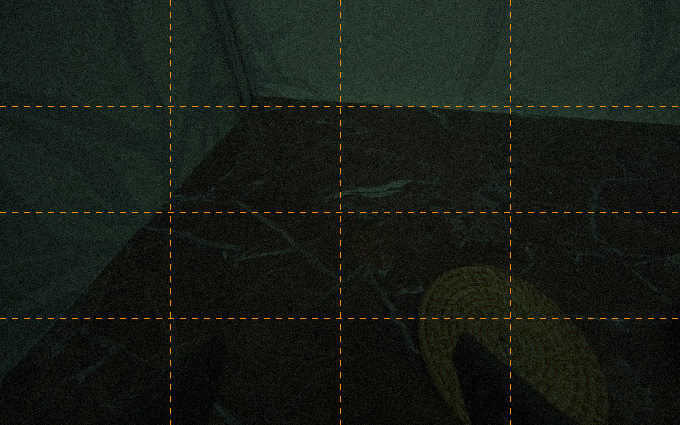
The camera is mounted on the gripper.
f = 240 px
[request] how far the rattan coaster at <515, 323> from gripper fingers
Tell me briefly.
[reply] The fingertips are 14 centimeters from the rattan coaster at <515, 323>.
